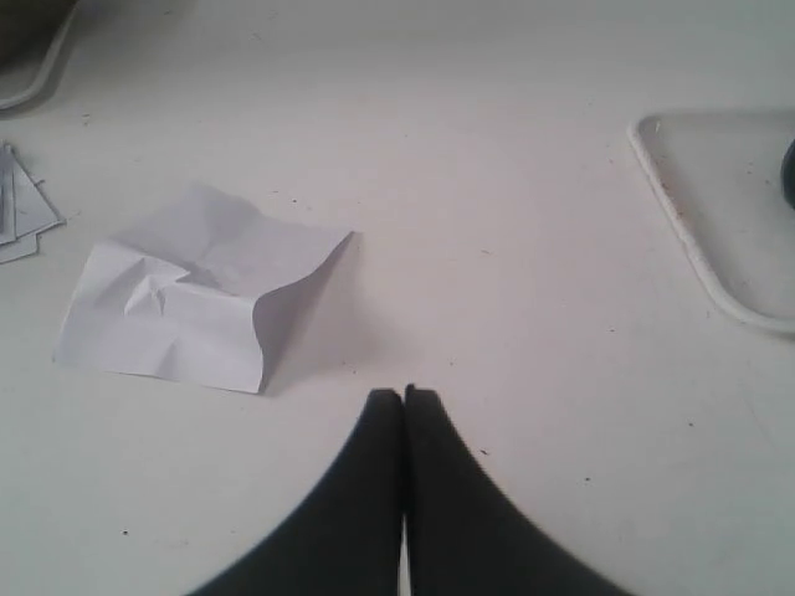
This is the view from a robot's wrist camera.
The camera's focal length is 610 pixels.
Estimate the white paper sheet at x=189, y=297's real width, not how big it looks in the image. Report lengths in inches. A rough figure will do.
Approximately 4 inches.

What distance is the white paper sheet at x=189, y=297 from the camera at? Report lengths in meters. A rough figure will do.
0.29 meters or so.

